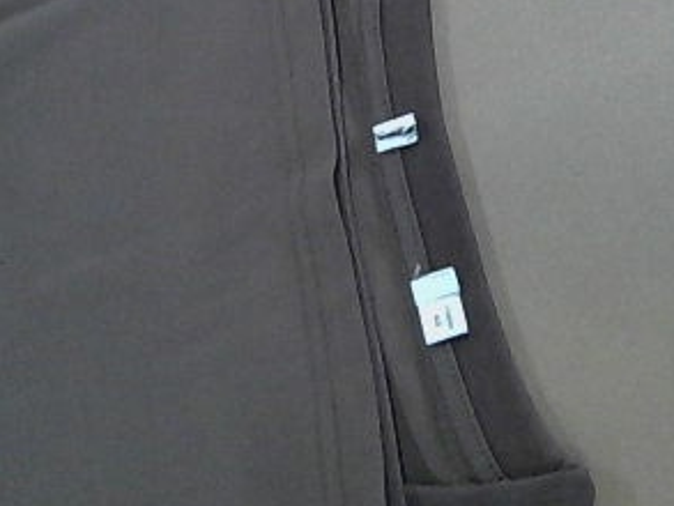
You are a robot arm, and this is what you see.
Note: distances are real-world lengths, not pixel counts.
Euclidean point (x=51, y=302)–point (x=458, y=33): 6.2 inches
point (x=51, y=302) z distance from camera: 14.2 inches
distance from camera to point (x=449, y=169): 11.9 inches
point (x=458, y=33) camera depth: 12.3 inches
